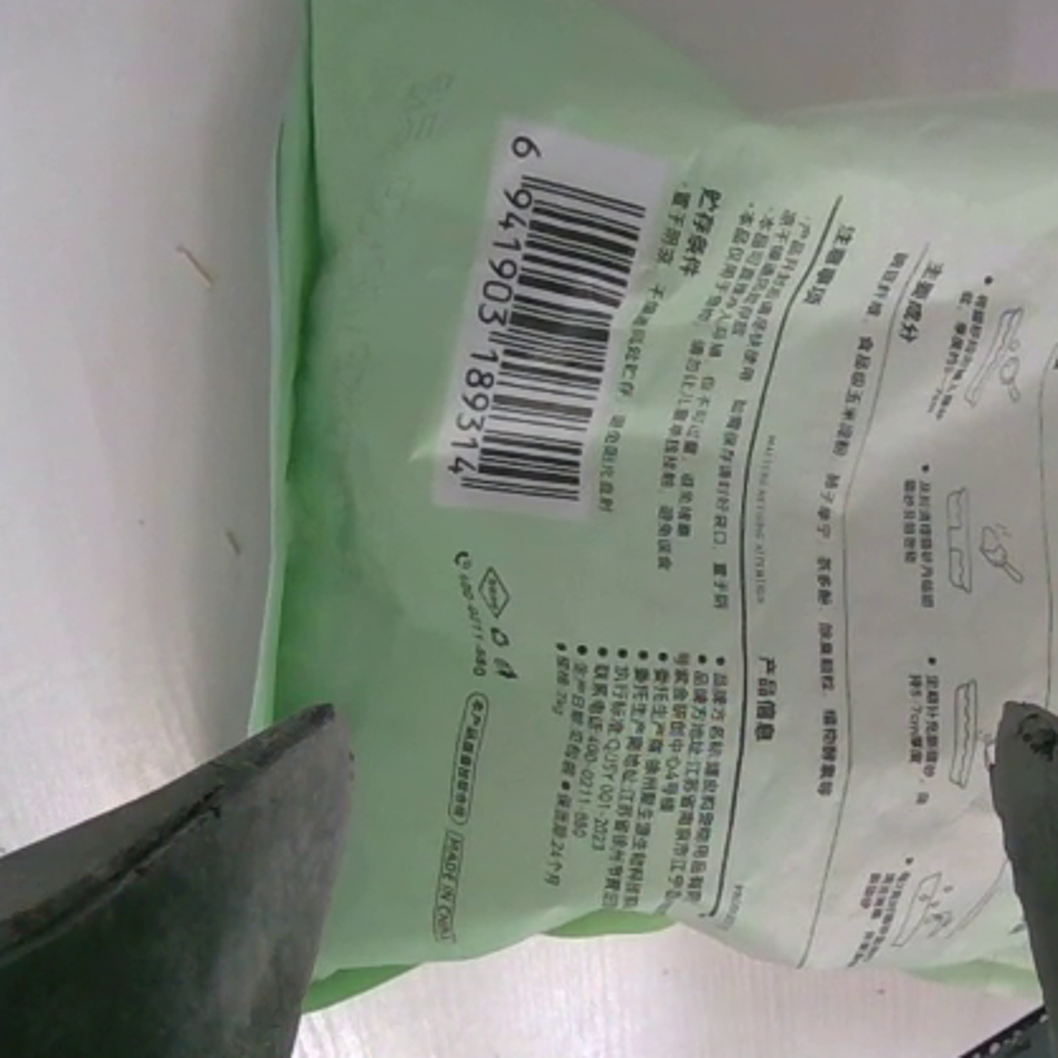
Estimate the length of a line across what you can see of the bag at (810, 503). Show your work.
True size: about 17.9 cm
Edge pixels: (791, 963), (827, 113)
Size in pixels = sqrt((827 - 791)^2 + (963 - 113)^2) = 851 px
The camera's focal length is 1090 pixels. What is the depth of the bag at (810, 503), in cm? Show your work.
Distance = focal length * true size / size in pixels = 1090 * 17.9 / 851 = 22.9 cm
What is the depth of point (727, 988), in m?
0.397
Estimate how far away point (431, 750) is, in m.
0.233
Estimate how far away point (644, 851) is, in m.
0.227
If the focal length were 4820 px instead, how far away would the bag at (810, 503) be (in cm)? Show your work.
Distance = focal length * true size / size in pixels = 4820 * 17.9 / 851 = 101.4 cm
